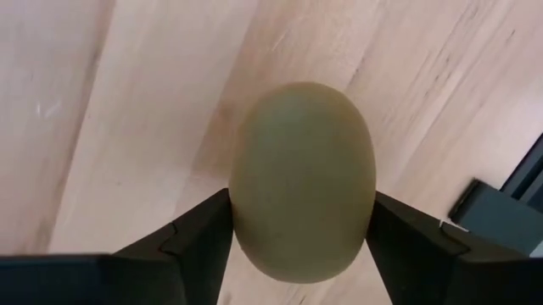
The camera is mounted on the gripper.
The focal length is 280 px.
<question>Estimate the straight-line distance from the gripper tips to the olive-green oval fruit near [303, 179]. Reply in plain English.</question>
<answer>Approximately 3.2 cm.</answer>
